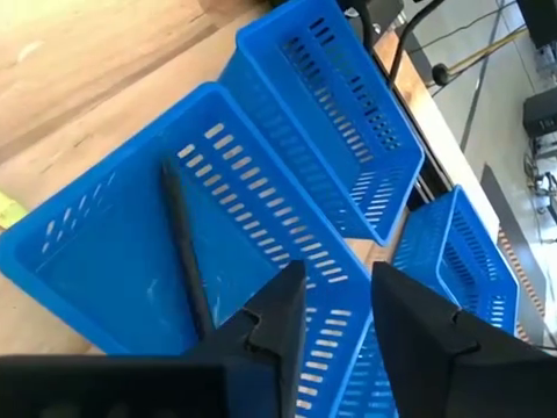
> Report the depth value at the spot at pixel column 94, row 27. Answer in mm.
I'd estimate 205 millimetres.
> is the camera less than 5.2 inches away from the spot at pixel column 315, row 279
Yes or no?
No
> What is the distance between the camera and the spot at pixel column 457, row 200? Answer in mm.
Approximately 345 millimetres.
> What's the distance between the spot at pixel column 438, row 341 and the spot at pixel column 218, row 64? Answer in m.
That's roughly 0.234 metres.
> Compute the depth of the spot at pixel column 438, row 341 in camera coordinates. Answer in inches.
Roughly 2.5 inches from the viewpoint.
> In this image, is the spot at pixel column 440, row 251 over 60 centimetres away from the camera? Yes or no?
No
